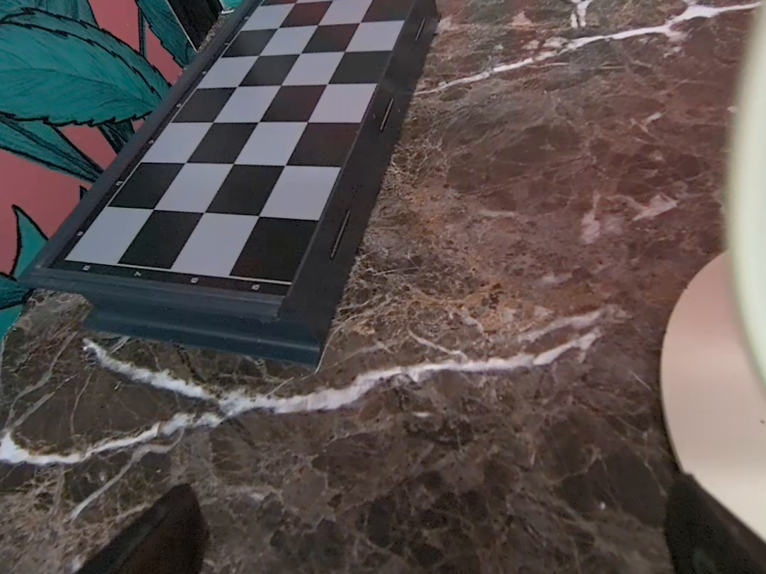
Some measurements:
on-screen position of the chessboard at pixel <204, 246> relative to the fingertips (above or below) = above
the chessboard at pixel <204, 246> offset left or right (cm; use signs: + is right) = -9.0
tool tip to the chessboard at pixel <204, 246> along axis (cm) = 10.7
